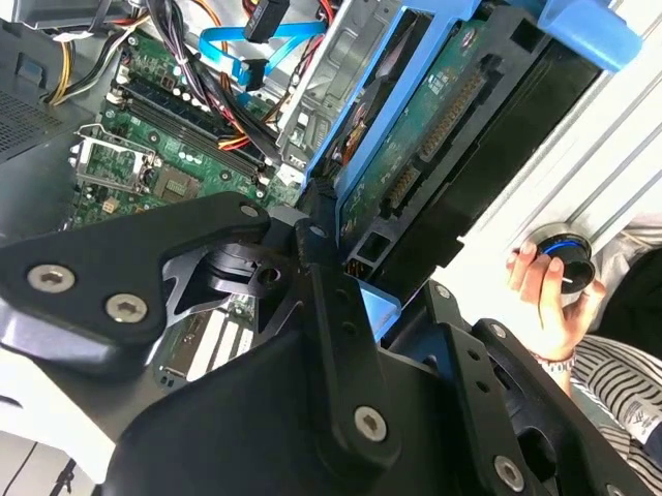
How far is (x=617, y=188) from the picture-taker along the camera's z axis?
16.74 inches

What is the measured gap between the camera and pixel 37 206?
369 millimetres

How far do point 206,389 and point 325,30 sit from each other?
0.878ft

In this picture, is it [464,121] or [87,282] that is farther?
[464,121]

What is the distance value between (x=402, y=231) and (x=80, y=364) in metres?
0.082

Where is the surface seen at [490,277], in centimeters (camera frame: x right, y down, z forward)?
(19.2, 3.7, 48.7)

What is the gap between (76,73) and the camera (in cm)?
36.8

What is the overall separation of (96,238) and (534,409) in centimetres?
10.3

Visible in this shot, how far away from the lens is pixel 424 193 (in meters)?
0.109

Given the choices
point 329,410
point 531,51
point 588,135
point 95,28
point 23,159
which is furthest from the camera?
point 588,135

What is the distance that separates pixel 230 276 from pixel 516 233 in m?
0.423

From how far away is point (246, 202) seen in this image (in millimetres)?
112

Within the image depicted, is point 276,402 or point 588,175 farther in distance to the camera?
point 588,175

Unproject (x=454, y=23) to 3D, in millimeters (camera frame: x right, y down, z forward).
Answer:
(35, -62, 113)

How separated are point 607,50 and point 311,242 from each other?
3.11 inches

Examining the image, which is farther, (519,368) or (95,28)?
(95,28)

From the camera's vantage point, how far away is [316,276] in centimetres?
9.2

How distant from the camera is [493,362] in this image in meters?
0.110

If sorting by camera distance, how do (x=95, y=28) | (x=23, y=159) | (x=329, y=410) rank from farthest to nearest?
1. (x=23, y=159)
2. (x=95, y=28)
3. (x=329, y=410)

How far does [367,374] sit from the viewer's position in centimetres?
7.2

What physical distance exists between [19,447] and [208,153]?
126.0 centimetres

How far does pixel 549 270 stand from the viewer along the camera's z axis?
41.3 centimetres

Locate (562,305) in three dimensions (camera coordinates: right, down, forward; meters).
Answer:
(0.265, 0.067, 0.462)
